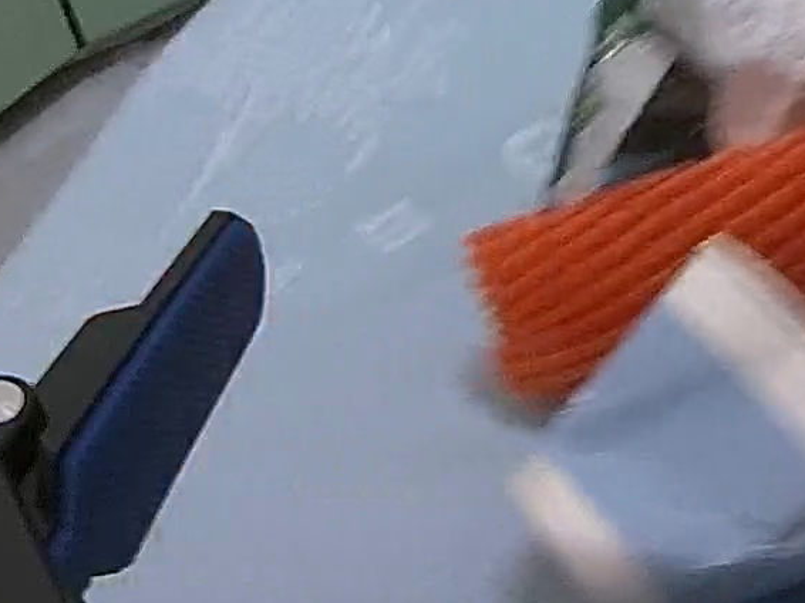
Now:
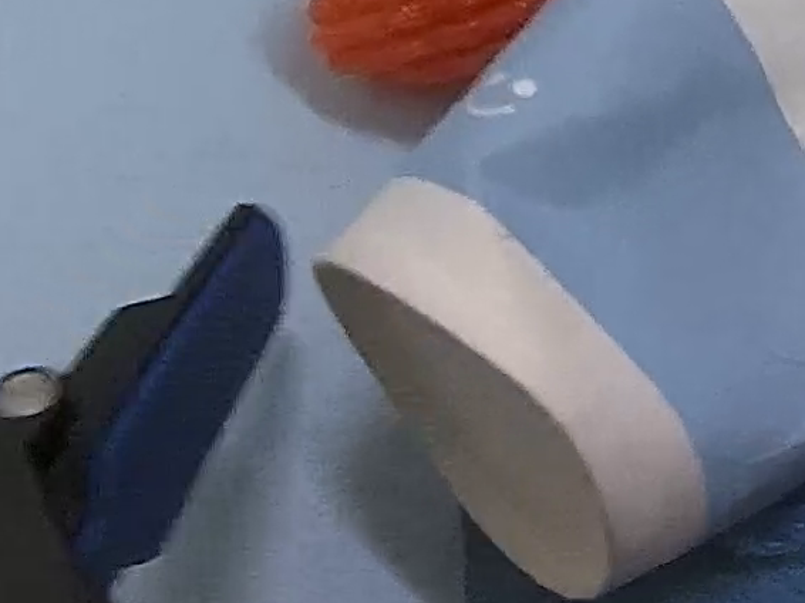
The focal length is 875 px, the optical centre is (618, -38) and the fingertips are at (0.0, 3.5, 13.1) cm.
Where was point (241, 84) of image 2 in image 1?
[446, 406]
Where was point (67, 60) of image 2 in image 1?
[319, 389]
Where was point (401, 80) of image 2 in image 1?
[558, 396]
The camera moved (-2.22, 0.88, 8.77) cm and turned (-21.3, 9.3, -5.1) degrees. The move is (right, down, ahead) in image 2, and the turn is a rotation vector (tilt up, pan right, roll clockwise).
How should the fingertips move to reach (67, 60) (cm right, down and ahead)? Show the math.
Match in image 1: (319, 389)
Lens distortion: too large to triangulate
Depth by eye ≈ 15.8 cm
Right of the camera ≈ -11.7 cm
Down from the camera ≈ 2.1 cm
From the fingertips = (right, down, depth) − fingertips = (-11.7, 2.1, 15.8) − (0.0, 3.5, 13.1) = (-11.7, -1.4, 2.7) cm
Would closing now pinch that exact spot? no
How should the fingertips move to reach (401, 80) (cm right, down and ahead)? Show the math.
Match in image 1: (558, 396)
Lens distortion: too large to triangulate
Depth by eye ≈ 15.0 cm
Right of the camera = (x − centre x) × depth ÷ focal length = (401 − 618) × 15.0 ÷ 875 = -3.7 cm
Down from the camera = (y − centre y) × depth ÷ focal length = (80 − (-38)) × 15.0 ÷ 875 = 2.0 cm
From the fingertips = (right, down, depth) − fingertips = (-3.7, 2.0, 15.0) − (0.0, 3.5, 13.1) = (-3.7, -1.5, 1.9) cm
Would closing now pinch that exact spot? no
